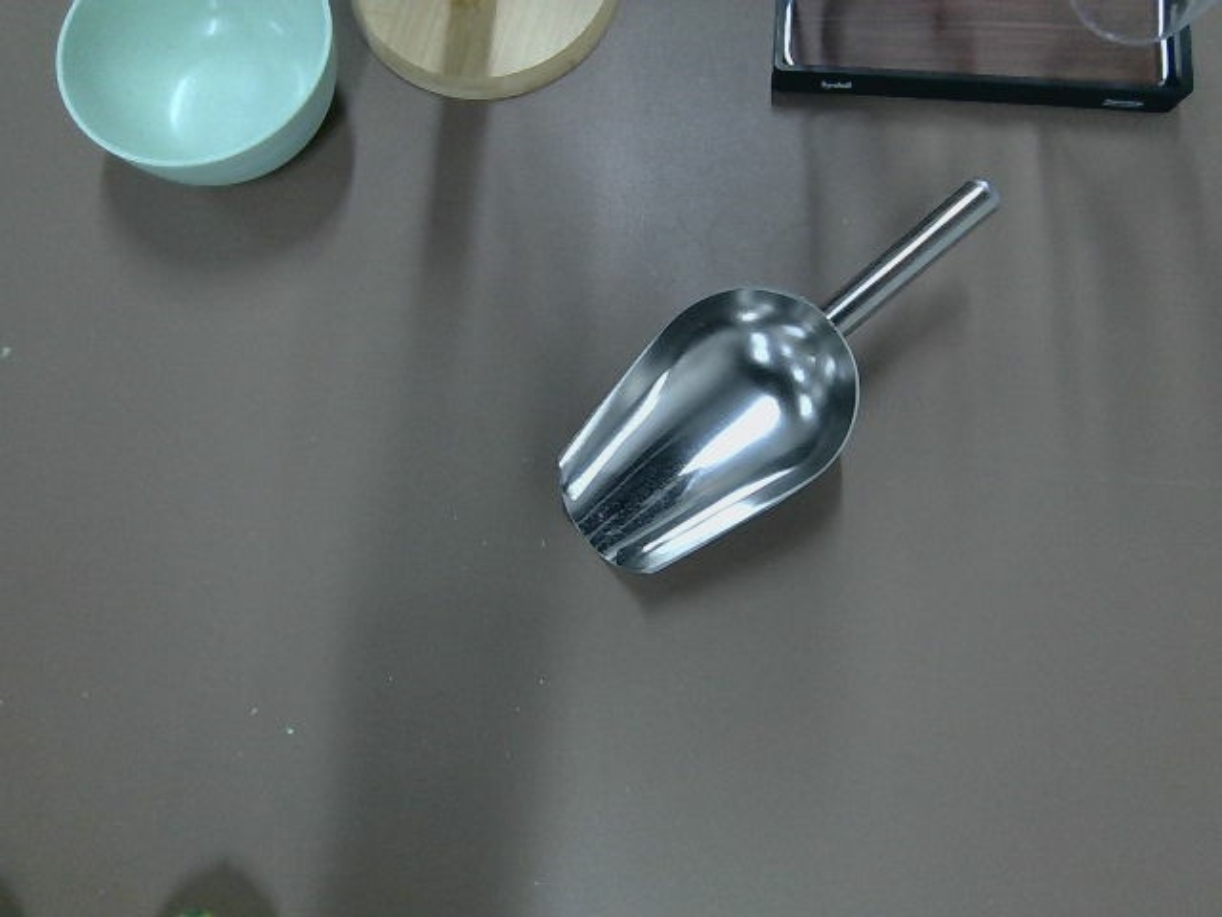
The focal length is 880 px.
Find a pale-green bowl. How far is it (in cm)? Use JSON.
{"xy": [201, 90], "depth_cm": 47.3}
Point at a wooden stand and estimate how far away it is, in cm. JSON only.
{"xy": [464, 48], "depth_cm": 47.0}
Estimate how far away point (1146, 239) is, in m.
0.44
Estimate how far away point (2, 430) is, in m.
0.44
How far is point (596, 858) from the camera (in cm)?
39.2
